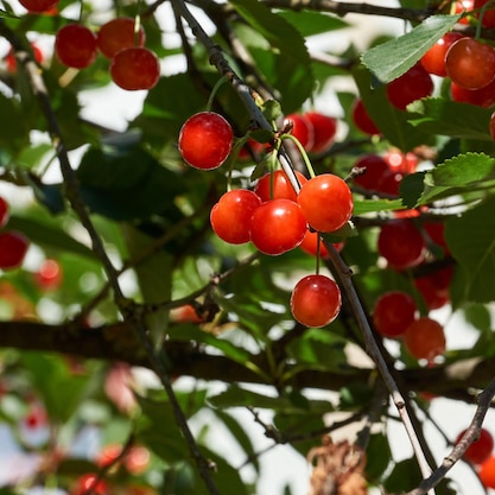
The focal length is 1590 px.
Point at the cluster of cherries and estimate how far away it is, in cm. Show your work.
Pixel: (273, 211)
Opposite edges: (192, 116), (340, 309)
Size in pixels = √((340 − 192)² + (309 − 116)²) = 243 px
Actual size ≈ 8.2 cm
Depth = focal length × actual size ÷ size in pixels = 1590 × 8.2 ÷ 243 = 53.7 cm
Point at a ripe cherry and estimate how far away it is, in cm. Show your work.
Pixel: (325, 202)
Opposite edges: (318, 176), (334, 230)
Size in pixels = √((334 − 318)² + (230 − 176)²) = 56 px
Actual size ≈ 1.8 cm
Depth = focal length × actual size ÷ size in pixels = 1590 × 1.8 ÷ 56 = 51.1 cm
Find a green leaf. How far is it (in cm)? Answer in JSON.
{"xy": [492, 252], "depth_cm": 68.7}
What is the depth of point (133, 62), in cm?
65.2
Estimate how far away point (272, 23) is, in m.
0.643
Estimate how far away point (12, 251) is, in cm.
83.3
